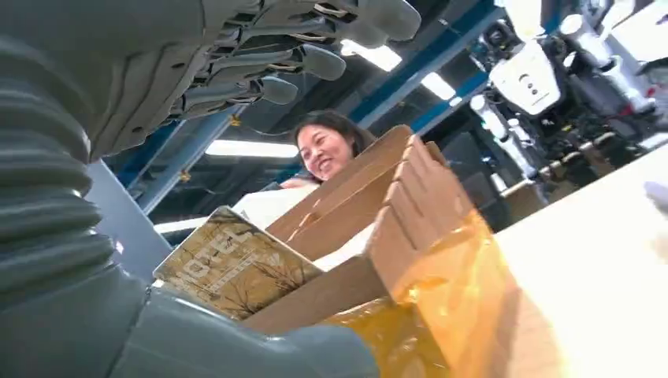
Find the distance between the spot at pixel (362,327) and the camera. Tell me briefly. 4.3 inches, roughly.
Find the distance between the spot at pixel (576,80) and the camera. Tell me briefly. 57.8 inches, roughly.
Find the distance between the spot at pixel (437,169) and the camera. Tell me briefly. 8.1 inches, roughly.
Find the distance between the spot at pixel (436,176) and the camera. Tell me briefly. 7.7 inches, roughly.
